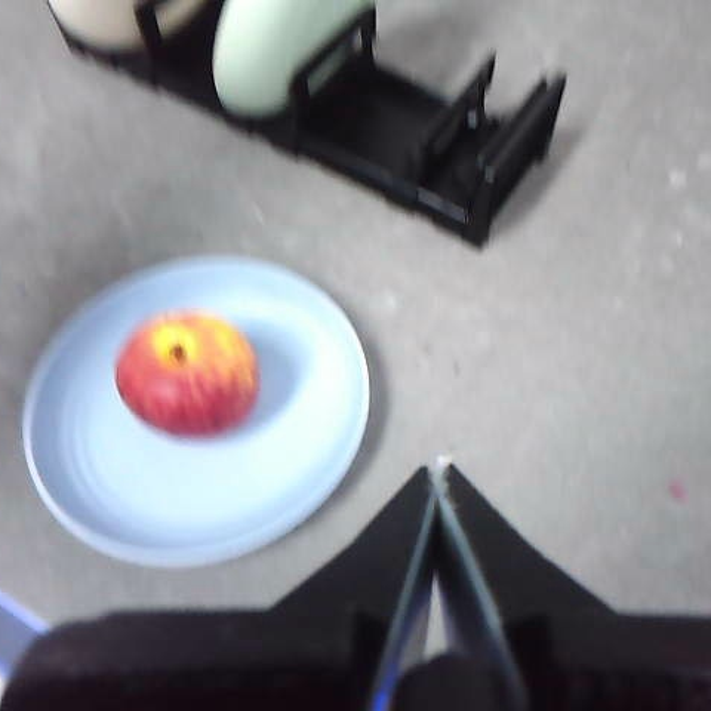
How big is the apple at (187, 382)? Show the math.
True span ≈ 6.8 cm
Endpoints: (187, 311), (187, 434)
Span in the image = 434 − 311 = 123 px
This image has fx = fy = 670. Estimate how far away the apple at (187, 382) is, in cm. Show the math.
Distance from the camera = focal length × true span / span in the image = 670 × 6.8 / 123 = 37.0 cm
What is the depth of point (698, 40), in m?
0.624
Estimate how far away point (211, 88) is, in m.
0.547
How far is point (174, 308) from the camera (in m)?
0.448
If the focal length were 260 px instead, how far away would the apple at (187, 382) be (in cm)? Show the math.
Distance from the camera = focal length × true span / span in the image = 260 × 6.8 / 123 = 14.4 cm
